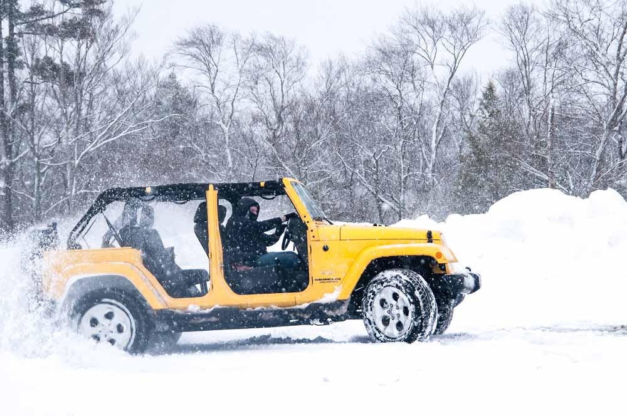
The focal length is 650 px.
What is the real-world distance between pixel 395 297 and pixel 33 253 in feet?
12.8

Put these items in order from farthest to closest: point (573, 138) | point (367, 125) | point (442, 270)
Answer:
point (367, 125) → point (573, 138) → point (442, 270)

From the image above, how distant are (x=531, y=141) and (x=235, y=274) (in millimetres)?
28146

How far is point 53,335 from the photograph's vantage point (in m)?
6.41

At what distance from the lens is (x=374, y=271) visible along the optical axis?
6883mm

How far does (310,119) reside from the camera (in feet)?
111

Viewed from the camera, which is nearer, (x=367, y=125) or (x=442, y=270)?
(x=442, y=270)

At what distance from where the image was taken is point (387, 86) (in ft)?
115

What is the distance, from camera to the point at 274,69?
117 feet

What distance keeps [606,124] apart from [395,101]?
1351 cm

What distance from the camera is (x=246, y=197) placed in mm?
7148

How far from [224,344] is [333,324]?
1.84m

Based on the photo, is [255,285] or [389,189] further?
[389,189]

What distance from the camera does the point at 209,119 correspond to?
123ft

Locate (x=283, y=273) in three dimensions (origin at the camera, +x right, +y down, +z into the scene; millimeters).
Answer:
(-318, 700, 6945)

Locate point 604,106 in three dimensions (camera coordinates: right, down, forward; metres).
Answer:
(10.81, -3.77, 24.19)

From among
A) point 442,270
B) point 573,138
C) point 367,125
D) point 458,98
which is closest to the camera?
point 442,270

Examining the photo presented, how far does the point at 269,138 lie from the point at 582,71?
15.6 meters

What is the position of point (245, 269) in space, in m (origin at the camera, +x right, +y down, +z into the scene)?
(-0.73, 0.66, 6.96)

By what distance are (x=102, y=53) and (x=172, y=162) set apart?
31.2 feet

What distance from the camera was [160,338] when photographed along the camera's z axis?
780 centimetres

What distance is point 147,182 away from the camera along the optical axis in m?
33.4

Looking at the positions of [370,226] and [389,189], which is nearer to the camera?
[370,226]
